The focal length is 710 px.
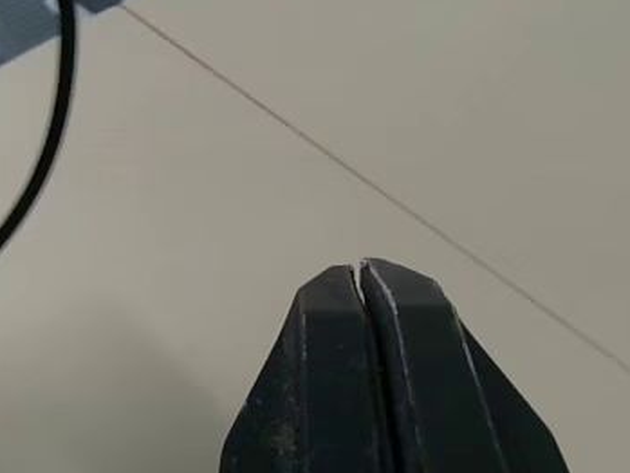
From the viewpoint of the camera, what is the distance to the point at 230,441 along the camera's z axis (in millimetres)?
66

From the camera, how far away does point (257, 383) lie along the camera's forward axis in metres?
0.071

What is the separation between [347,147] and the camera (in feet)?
1.478

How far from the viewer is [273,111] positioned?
50.5cm

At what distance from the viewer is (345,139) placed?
456 mm

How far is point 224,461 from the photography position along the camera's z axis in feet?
0.211

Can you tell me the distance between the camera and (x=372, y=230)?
391 mm

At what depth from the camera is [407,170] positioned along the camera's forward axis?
1.372 feet

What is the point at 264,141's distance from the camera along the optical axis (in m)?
0.482
